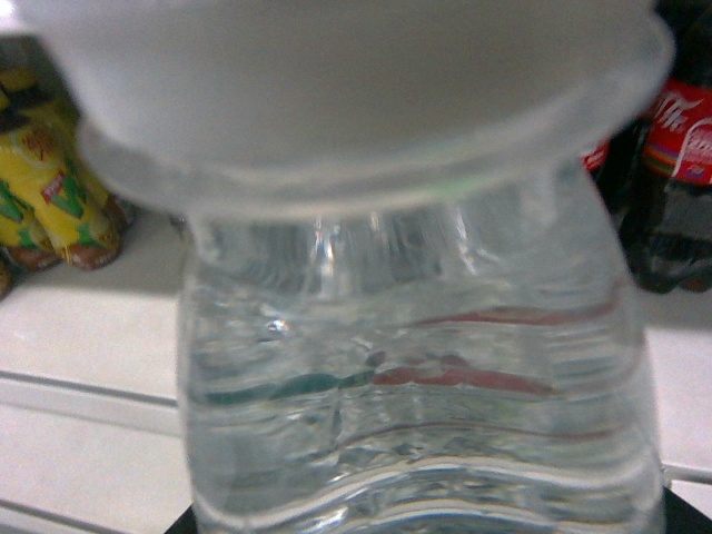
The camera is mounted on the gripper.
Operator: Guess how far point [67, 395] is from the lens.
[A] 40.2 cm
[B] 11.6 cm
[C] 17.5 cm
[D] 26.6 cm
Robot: [A]
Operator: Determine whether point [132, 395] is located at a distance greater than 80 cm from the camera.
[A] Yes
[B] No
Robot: [B]
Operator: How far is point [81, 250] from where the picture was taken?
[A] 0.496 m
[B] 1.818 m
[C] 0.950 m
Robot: [A]
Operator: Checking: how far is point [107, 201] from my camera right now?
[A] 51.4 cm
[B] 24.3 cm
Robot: [A]
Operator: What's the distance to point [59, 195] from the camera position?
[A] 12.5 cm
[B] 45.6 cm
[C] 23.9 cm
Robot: [B]
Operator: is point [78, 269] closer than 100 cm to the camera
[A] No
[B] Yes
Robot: [B]
